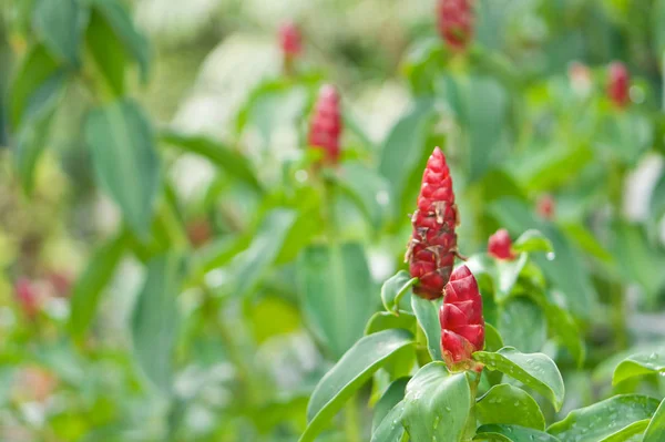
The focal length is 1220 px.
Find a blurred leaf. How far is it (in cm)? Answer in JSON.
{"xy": [125, 160], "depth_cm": 118.5}
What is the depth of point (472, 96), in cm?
114.1
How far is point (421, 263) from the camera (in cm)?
75.6
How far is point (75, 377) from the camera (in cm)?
137.0
